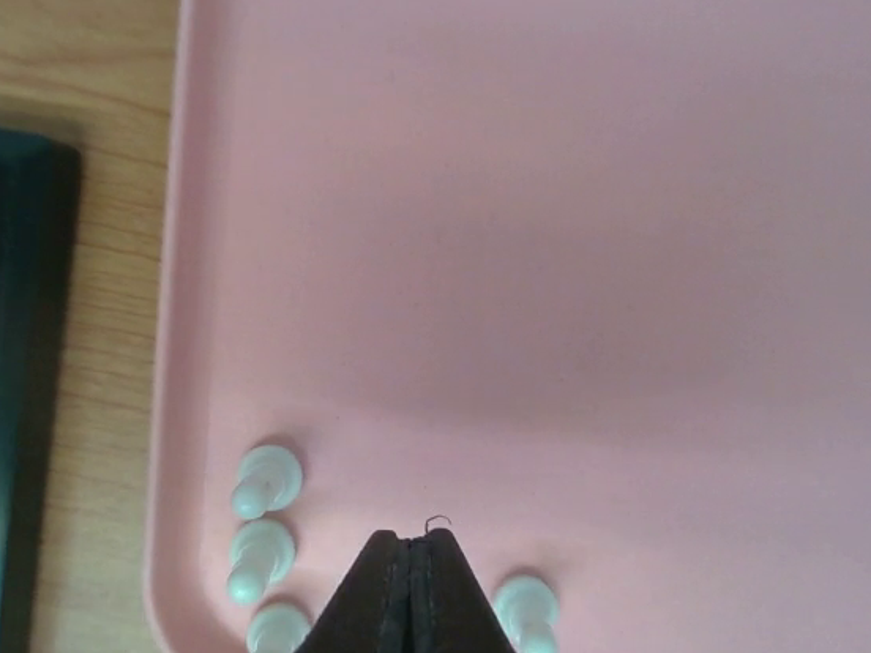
The pink tray at column 540, row 245 appears at a camera distance of 6 inches.
The gap between the jaw tips and the white pawn at column 526, row 606 is about 3 inches.
The lateral correction needed for the pink tray at column 540, row 245 is to the right.
